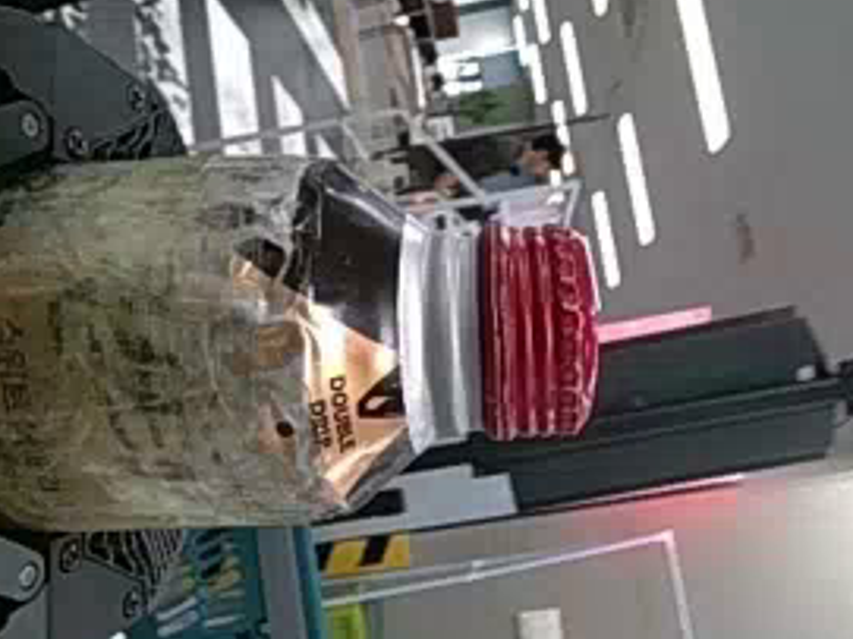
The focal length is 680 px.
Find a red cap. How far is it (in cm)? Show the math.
Location: (536, 281)
Endpoints: (539, 231), (539, 435)
Size in pixels = 435 - 231 = 204 px
True size ≈ 3.8 cm
Distance = focal length * true size / size in pixels = 680 * 3.8 / 204 = 12.7 cm
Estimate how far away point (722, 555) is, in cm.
209.8
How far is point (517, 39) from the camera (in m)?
7.744
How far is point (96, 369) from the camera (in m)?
0.111
